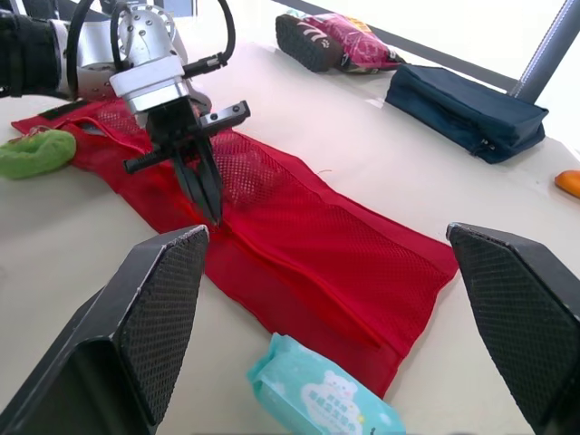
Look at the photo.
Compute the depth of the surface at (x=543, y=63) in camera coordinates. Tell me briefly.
Measured from the camera, the surface at (x=543, y=63) is 701 millimeters away.
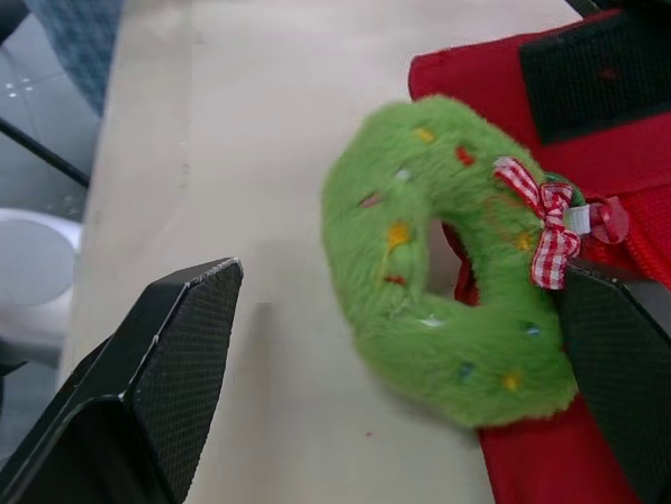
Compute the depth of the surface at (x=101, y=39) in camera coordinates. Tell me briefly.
Measured from the camera, the surface at (x=101, y=39) is 657 millimeters away.
